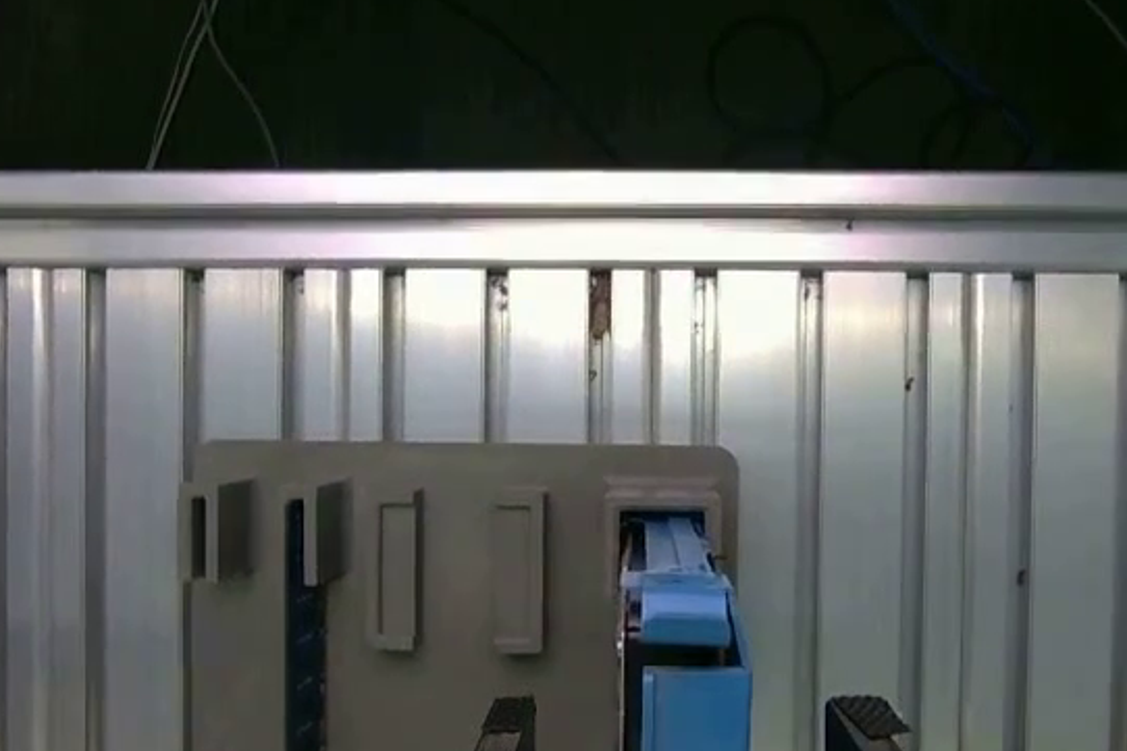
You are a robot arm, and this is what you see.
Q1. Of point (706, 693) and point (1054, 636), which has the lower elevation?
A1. Point (1054, 636)

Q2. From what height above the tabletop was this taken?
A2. ~31.5 centimetres

